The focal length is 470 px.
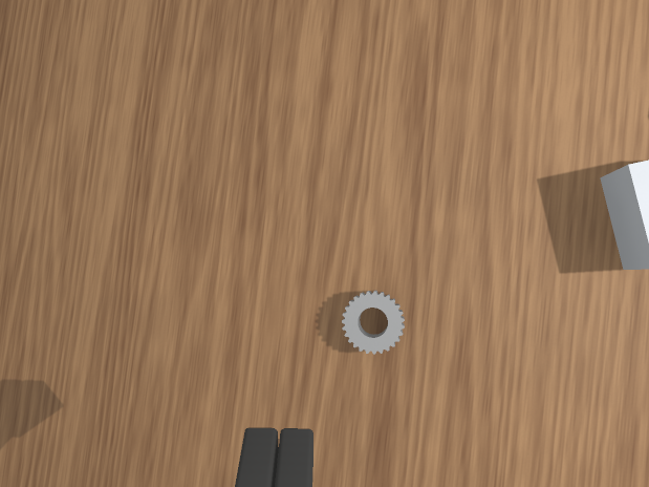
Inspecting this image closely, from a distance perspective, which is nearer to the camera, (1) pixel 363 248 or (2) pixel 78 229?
(1) pixel 363 248

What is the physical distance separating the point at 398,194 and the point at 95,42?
0.556 ft

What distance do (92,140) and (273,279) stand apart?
0.377 ft

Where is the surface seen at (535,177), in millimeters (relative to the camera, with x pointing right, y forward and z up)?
(89, 200, 28)

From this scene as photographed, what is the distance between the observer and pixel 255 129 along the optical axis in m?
0.22

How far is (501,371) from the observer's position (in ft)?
0.65

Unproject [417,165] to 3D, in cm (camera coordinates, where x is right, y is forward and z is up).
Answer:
(4.1, 20.7, 3.4)

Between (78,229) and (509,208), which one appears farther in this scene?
(78,229)

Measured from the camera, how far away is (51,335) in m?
0.23

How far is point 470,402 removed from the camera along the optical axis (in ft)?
0.65

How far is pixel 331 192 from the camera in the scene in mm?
212

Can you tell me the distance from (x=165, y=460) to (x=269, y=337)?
2.95 inches

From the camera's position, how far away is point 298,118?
0.712 ft

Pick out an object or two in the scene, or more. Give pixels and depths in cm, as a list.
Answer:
- gear [369,338]: 19.5 cm

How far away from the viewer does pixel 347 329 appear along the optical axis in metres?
0.20

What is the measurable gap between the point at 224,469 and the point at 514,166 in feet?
0.60

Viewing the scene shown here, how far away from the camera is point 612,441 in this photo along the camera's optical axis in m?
0.19
